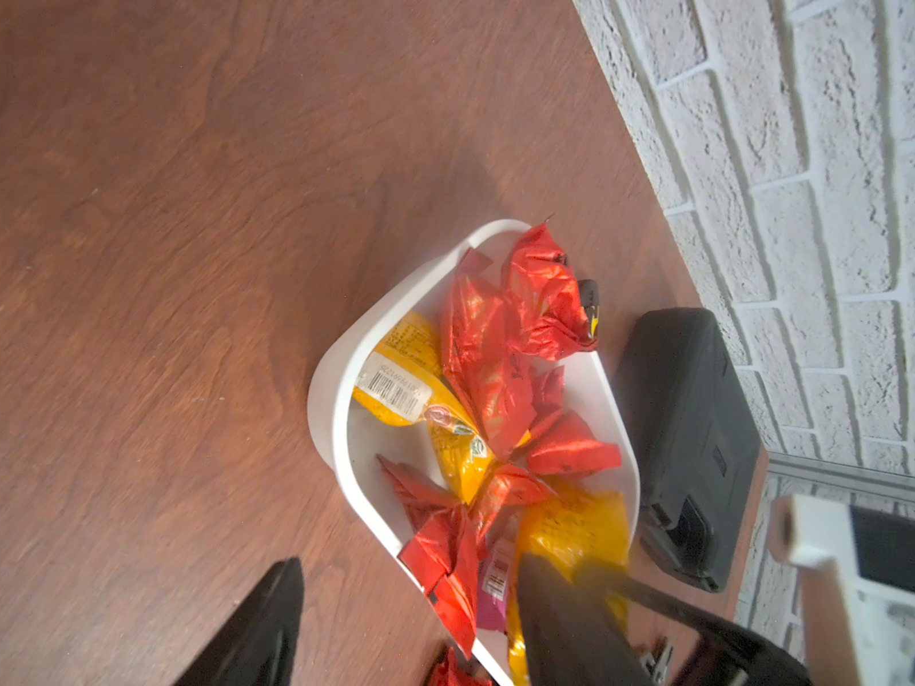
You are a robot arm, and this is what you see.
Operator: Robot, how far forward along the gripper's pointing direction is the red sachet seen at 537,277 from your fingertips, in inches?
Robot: around 4.7 inches
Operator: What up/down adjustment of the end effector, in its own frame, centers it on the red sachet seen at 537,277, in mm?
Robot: up: 34 millimeters
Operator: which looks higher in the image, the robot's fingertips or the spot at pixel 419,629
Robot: the robot's fingertips
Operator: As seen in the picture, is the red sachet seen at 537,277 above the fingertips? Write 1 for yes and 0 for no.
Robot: 1
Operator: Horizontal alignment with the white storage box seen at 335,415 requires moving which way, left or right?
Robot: left
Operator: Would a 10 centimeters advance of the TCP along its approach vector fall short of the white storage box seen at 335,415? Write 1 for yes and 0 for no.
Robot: 0
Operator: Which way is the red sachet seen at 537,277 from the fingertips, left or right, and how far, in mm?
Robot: right: 60 millimeters
